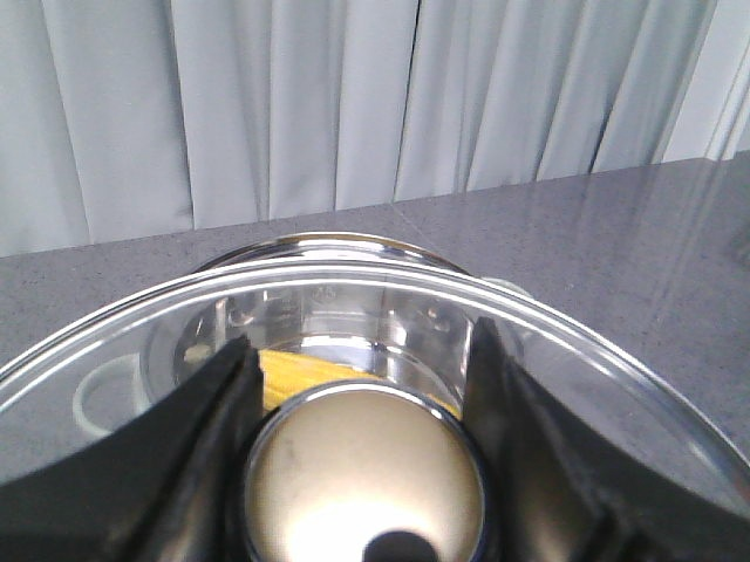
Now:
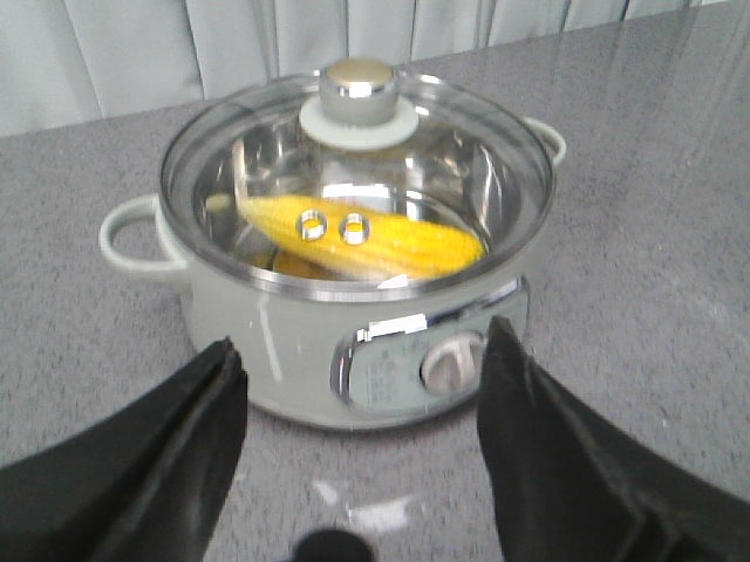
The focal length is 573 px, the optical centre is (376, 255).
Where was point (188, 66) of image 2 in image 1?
[181, 198]
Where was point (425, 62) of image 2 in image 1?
[408, 203]
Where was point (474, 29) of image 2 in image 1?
[453, 176]
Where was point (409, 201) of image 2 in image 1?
[390, 356]
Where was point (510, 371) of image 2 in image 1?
on the gripper
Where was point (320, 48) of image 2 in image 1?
[309, 187]
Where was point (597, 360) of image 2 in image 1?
hidden
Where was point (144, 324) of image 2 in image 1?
hidden
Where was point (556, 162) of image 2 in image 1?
hidden
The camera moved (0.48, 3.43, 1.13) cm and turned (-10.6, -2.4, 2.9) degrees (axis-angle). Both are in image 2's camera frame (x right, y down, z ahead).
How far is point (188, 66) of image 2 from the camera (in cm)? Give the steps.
In image 1: (181, 198)
Lens distortion: small
Without the rotation = (181, 198) rotated by (10.6, 2.4, -2.9) degrees = (196, 99)
Parallax in y = 99 - 66 = 33 px
Pixels from centre = 99 - 255 = -156 px
Depth = (focal length * move down - pixels from centre * move ahead) / parallax = (573 * 3.43 - (-156) * 1.13) / 33 = (1965.39 - (-176.28)) / 33 = 2141.67 / 33 = 64.9 cm
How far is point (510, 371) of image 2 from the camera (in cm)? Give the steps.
In image 1: it moves with the camera, so can't triangulate
Depth by eye ~ 10.8 cm
